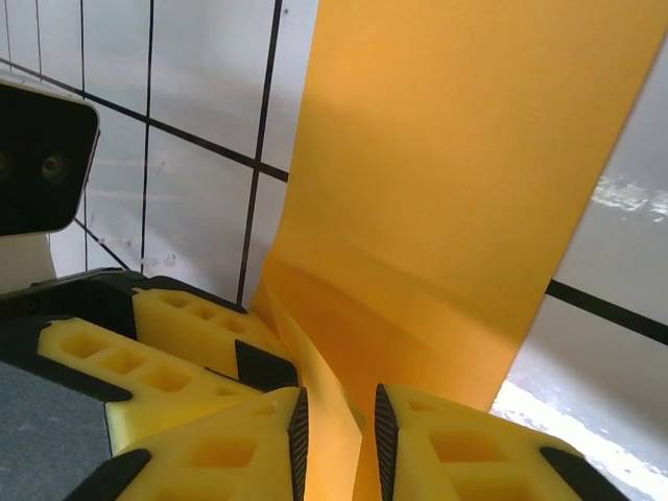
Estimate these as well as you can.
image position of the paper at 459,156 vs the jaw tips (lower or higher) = higher
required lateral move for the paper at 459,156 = right
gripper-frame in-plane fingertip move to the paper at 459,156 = 0.031 m to the right; 0.047 m up
